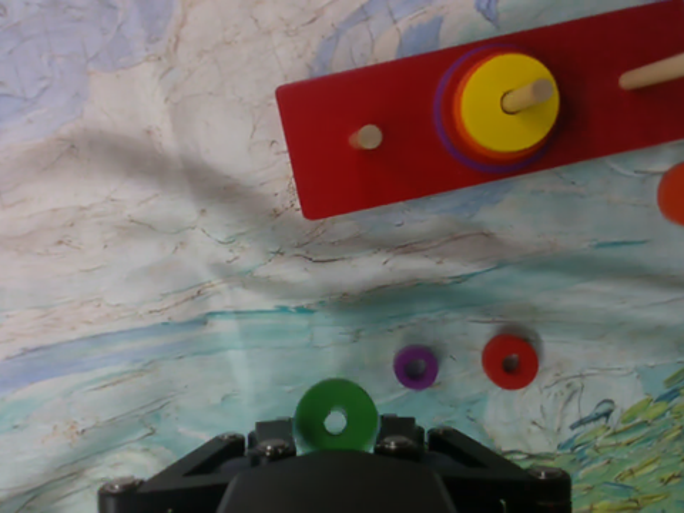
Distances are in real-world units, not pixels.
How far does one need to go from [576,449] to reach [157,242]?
0.21m

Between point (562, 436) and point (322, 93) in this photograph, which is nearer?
point (322, 93)

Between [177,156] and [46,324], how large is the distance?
95 mm

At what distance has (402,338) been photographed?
295 mm

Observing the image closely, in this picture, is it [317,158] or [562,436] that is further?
[562,436]

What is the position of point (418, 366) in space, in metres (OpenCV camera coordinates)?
(0.035, 0.051, 0.295)

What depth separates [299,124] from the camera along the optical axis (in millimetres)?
276

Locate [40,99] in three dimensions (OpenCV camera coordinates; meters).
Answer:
(-0.130, -0.068, 0.278)

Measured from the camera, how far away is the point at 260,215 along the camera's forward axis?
0.939 ft

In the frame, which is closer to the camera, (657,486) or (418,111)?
(418,111)

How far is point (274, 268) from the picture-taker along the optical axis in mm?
288

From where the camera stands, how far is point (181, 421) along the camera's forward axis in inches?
11.65

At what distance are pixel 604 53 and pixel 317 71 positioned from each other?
0.407ft

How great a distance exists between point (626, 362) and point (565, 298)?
4.2 centimetres

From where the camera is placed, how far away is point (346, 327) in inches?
11.55

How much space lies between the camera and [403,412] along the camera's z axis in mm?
299

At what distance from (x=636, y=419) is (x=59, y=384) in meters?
0.27

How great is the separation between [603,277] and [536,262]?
0.03 metres

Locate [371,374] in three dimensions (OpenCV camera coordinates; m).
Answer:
(0.013, 0.054, 0.297)

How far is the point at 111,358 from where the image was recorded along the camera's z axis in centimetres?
29.1

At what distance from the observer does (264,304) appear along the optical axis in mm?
291
